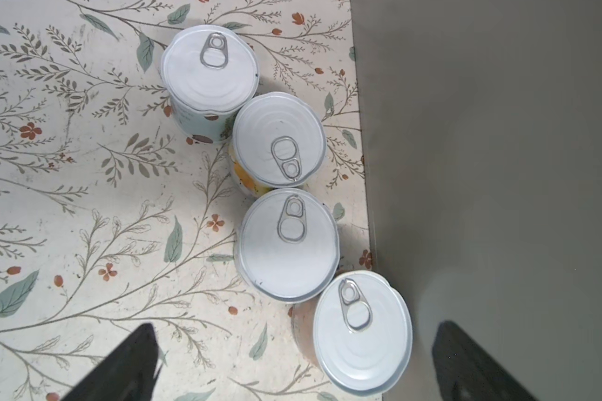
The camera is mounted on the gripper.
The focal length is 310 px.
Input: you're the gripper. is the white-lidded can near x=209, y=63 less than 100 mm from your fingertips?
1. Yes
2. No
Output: 2. No
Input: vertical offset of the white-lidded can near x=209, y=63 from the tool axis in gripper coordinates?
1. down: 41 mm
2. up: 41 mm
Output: 2. up: 41 mm
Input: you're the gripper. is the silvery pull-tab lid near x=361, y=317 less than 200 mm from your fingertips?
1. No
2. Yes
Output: 2. Yes
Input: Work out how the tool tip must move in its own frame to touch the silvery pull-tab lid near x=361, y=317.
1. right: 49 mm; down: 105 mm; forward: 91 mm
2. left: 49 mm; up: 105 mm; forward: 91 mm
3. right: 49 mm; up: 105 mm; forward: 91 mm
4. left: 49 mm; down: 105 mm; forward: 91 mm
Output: 1. right: 49 mm; down: 105 mm; forward: 91 mm
